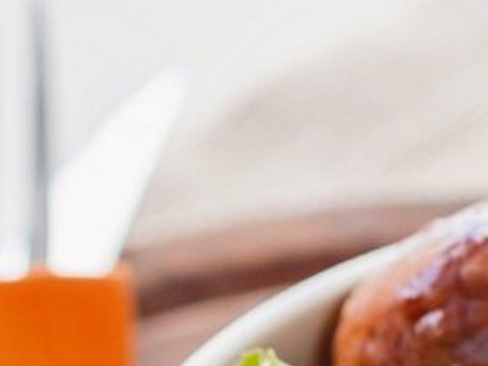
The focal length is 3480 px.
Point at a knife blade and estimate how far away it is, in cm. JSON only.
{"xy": [112, 179], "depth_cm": 44.0}
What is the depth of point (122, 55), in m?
0.563
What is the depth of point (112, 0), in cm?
57.8
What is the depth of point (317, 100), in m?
0.496
